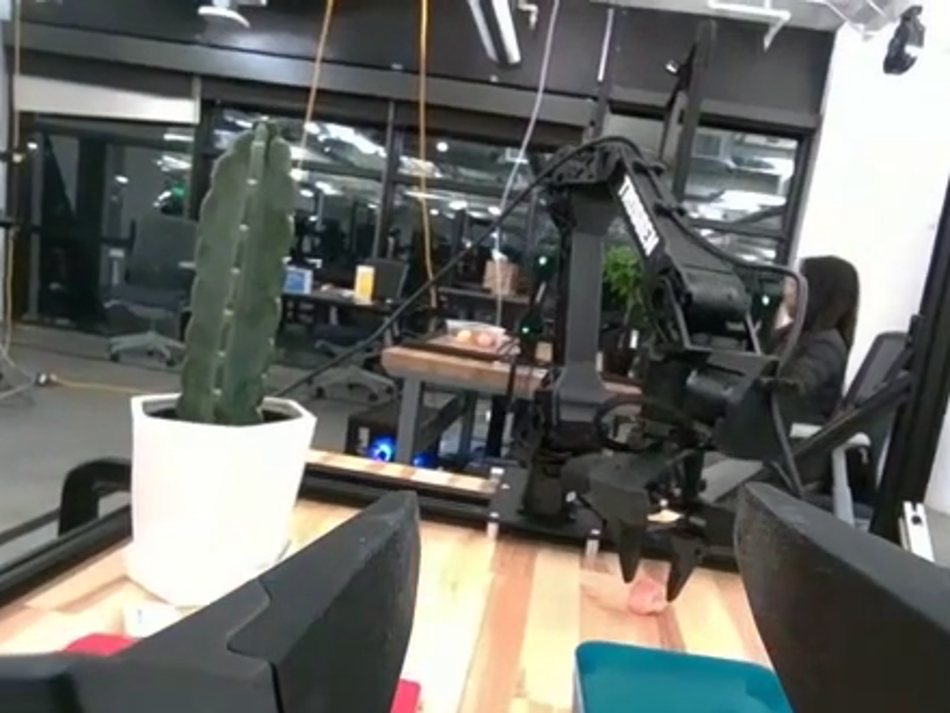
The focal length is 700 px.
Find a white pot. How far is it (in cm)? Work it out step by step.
Position in the image: (216, 474)
Edge pixels: (133, 498), (294, 505)
Apparent span = sqrt((294 - 133)^2 + (505 - 498)^2) = 161 px
Real span ≈ 11.7 cm
Distance from the camera = focal length * real span / apparent span = 700 * 11.7 / 161 = 50.9 cm
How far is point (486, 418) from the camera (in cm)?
325.6
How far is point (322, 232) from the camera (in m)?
4.83
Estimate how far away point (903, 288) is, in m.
4.38
